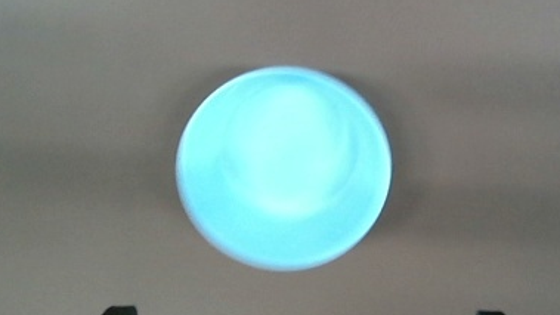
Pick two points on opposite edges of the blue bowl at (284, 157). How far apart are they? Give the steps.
Actual size ≈ 12.2 cm
Opposite edges: (176, 168), (390, 168)
Apparent size = 390 − 176 = 214 px
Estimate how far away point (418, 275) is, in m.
0.392
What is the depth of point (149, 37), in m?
0.346
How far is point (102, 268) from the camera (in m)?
0.385
